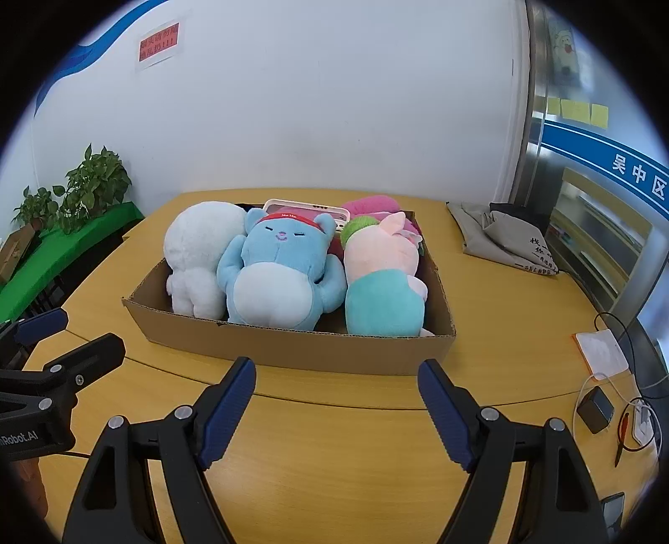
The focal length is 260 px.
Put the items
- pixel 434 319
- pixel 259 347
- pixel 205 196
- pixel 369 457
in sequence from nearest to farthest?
1. pixel 369 457
2. pixel 259 347
3. pixel 434 319
4. pixel 205 196

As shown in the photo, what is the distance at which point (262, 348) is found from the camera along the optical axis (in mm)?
287

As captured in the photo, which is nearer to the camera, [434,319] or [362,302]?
[362,302]

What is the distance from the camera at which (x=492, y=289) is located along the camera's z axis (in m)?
0.458

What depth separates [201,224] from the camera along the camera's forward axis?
1.051 feet

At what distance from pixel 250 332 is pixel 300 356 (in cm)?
6.5

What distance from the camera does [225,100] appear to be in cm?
67.8

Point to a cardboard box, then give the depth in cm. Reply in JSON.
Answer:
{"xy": [293, 347], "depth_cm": 28.0}

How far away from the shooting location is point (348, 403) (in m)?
0.280

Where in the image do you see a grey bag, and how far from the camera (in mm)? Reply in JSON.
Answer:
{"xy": [502, 234], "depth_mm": 543}

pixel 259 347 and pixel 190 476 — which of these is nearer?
pixel 190 476

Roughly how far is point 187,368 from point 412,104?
0.920m

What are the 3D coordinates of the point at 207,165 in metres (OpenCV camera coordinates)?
(-0.511, -0.490, 0.843)

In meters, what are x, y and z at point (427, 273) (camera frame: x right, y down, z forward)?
(0.141, -0.025, 0.380)

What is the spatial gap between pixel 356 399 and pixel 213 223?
300 millimetres

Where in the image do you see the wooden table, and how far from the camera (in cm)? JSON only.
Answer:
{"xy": [335, 460], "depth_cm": 22.5}

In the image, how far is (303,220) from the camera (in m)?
0.331

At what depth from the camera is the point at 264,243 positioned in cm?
30.3

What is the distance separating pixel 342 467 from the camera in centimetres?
22.0

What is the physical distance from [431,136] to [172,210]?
0.940 m
